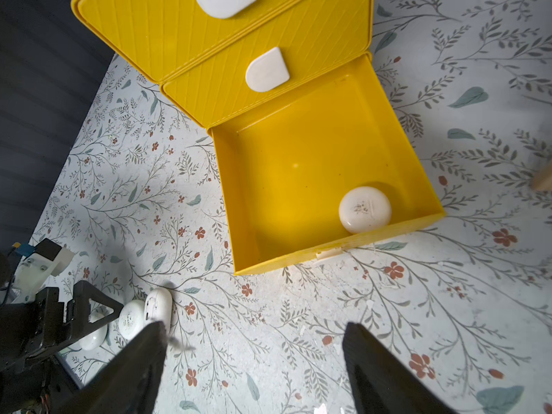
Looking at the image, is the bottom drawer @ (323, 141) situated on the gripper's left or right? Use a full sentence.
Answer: To center on the bottom drawer @ (323, 141), the arm must translate right.
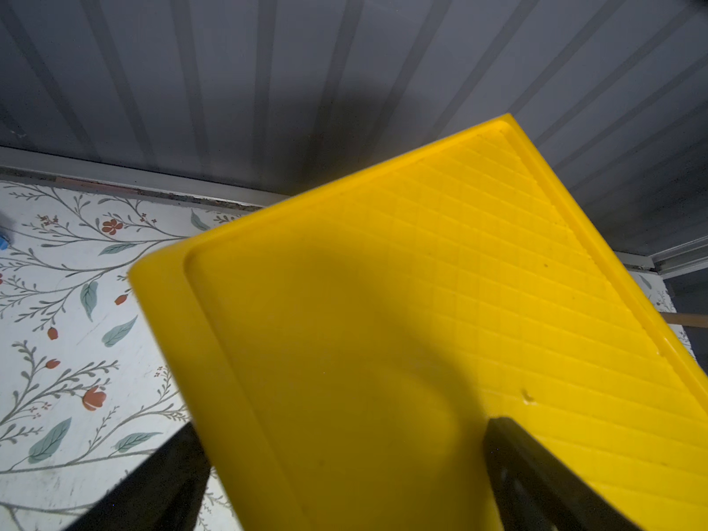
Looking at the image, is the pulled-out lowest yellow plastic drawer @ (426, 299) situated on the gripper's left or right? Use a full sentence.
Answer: To center on the pulled-out lowest yellow plastic drawer @ (426, 299), the arm must translate right.
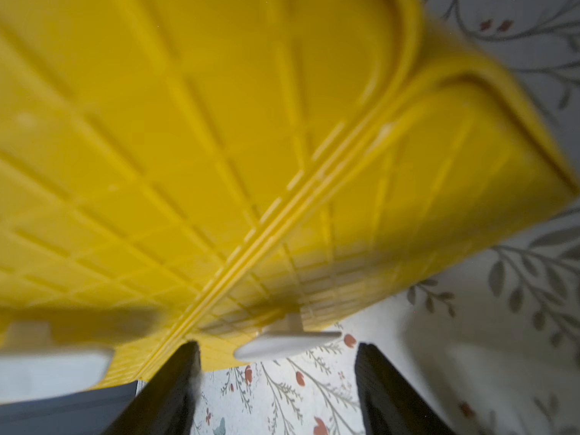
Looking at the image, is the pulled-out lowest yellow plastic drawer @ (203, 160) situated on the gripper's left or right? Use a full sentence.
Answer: To center on the pulled-out lowest yellow plastic drawer @ (203, 160), the arm must translate left.
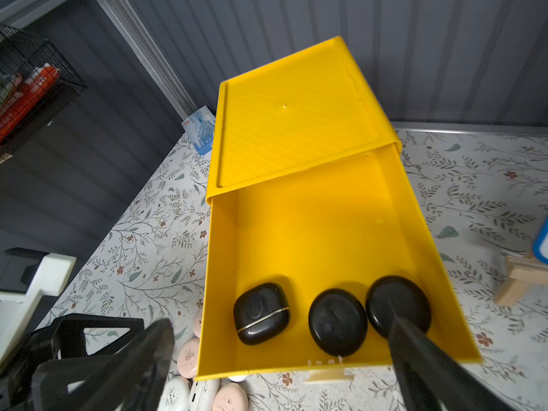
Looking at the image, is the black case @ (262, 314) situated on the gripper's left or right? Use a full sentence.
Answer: To center on the black case @ (262, 314), the arm must translate left.
